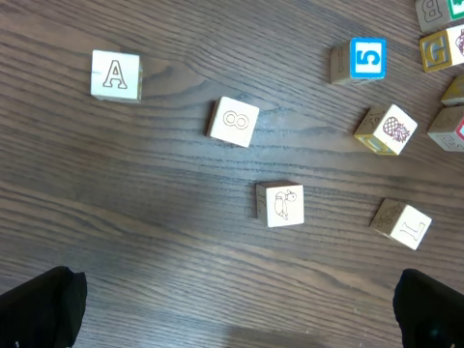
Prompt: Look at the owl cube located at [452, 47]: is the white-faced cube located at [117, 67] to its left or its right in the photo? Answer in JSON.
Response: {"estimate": "left"}

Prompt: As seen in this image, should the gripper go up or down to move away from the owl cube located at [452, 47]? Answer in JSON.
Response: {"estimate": "down"}

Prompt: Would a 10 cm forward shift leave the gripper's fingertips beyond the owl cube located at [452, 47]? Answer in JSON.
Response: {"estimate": false}

